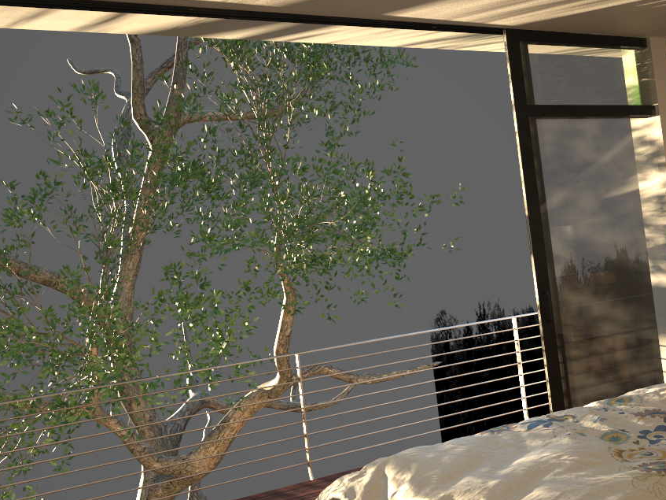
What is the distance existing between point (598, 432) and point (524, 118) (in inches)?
79.7

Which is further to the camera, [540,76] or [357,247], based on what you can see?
[357,247]

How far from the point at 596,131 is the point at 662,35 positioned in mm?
802

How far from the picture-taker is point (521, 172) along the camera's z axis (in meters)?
3.78

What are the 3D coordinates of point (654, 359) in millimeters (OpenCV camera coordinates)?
(1933, 660, 4036)

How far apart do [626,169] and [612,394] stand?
1.34 m

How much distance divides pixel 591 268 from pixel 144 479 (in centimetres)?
946

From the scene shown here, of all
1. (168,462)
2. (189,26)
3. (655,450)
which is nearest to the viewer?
(655,450)

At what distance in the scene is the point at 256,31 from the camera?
3.78 m

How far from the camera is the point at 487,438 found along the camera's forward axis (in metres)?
2.42

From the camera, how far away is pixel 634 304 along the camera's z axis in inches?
158

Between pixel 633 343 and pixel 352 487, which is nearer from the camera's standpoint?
pixel 352 487

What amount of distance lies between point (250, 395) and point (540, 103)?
25.8ft

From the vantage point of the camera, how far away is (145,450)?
10.1 m

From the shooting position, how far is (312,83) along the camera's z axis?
7.82m

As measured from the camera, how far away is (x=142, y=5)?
10.2 ft

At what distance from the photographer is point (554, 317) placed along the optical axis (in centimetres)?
379

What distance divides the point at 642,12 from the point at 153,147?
5.04 metres

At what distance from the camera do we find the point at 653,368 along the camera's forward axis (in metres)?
4.03

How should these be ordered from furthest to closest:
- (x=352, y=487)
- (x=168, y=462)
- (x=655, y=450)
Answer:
(x=168, y=462) → (x=352, y=487) → (x=655, y=450)

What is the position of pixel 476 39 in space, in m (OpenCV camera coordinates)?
(0.88, -1.29, 4.17)

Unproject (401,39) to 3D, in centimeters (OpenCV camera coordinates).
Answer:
(41, -126, 414)

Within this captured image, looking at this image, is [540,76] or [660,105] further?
[660,105]
